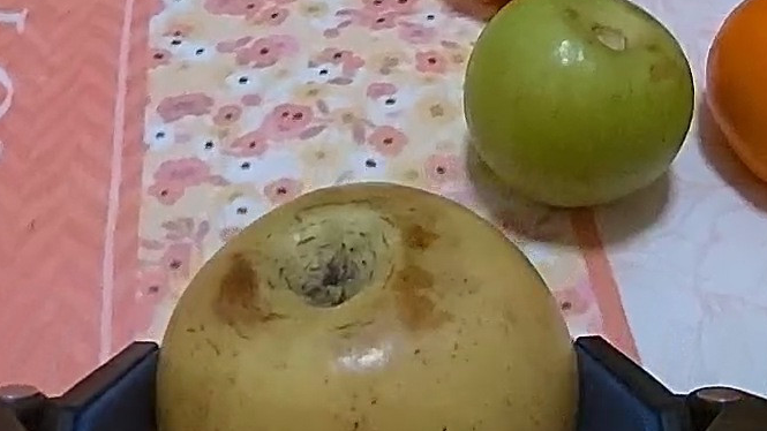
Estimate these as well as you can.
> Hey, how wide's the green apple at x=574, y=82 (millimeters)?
52 millimeters
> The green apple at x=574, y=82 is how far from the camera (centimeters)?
18 centimeters
